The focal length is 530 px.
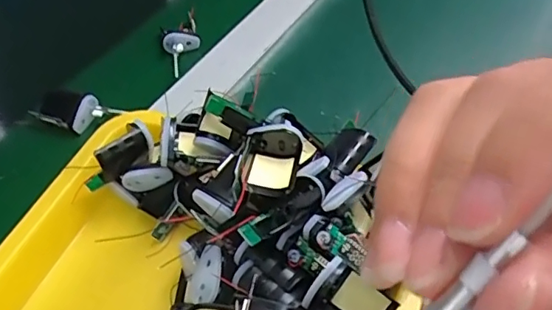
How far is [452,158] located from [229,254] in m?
0.23

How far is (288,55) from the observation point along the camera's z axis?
51.4 centimetres

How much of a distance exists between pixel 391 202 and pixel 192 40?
44.8cm

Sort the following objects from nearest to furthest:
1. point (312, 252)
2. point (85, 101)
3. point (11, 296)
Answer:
1. point (312, 252)
2. point (11, 296)
3. point (85, 101)

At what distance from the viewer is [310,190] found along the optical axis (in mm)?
312

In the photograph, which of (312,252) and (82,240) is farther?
(82,240)

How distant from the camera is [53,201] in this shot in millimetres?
375

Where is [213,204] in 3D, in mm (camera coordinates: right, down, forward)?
(-38, 30, 320)

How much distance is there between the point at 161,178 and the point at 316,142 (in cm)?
11.2

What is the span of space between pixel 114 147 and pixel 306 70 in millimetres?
219

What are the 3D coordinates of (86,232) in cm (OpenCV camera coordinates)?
(-13.3, 5.5, 37.3)

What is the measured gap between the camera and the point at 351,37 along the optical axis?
537 millimetres

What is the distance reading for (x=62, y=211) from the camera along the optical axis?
373 millimetres

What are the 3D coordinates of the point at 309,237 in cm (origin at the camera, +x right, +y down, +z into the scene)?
(1.9, 4.6, 29.7)

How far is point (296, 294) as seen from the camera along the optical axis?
0.967ft

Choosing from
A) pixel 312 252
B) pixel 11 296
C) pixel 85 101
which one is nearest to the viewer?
pixel 312 252

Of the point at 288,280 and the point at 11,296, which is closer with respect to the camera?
the point at 288,280

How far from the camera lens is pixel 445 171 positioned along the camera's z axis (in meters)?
0.10

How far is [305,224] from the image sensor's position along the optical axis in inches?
11.86

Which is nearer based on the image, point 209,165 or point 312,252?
point 312,252

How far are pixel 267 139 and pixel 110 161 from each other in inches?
4.49

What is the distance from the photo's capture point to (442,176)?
10.2cm

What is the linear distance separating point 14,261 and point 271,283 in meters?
0.18
